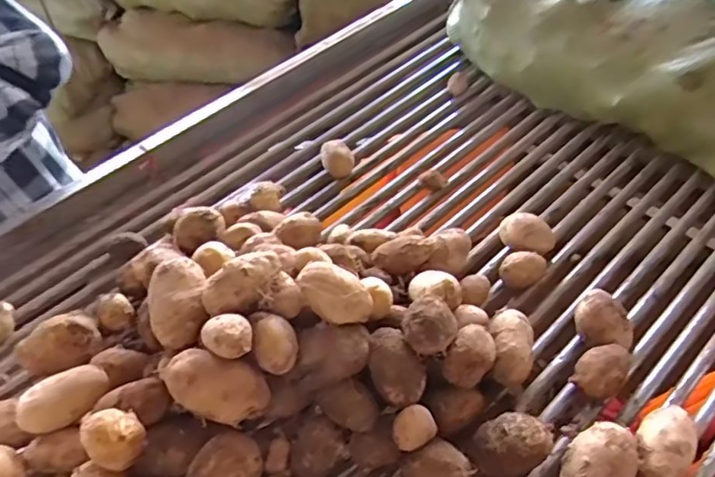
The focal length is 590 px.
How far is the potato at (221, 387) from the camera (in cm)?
60.7
